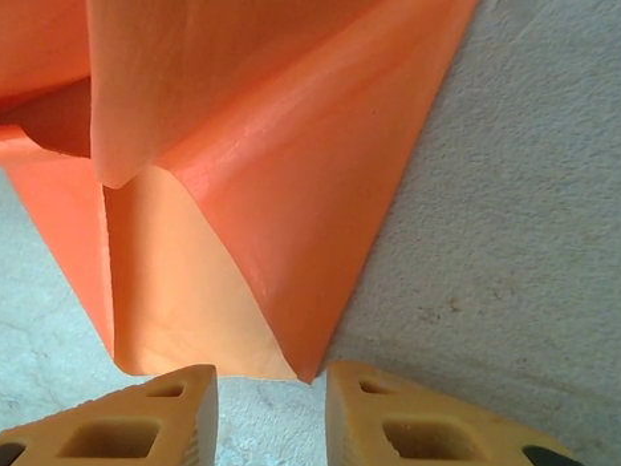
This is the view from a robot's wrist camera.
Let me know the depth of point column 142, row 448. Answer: Roughly 7.4 centimetres from the viewpoint.
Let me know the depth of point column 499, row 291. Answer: Roughly 8.2 centimetres from the viewpoint.
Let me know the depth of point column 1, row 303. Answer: Roughly 16.8 centimetres from the viewpoint.
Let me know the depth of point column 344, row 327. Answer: Roughly 9.8 centimetres from the viewpoint.
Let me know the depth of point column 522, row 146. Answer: Roughly 7.5 centimetres from the viewpoint.
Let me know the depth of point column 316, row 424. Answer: Roughly 10.7 centimetres from the viewpoint.
